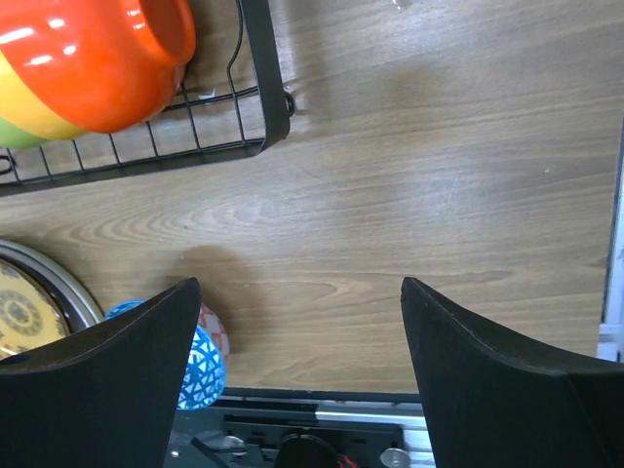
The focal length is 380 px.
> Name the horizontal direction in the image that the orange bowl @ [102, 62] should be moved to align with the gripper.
Right.
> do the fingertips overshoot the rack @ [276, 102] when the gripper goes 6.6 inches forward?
Yes.
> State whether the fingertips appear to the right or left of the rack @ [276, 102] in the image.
Right.
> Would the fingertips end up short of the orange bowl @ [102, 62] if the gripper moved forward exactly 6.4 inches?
No.
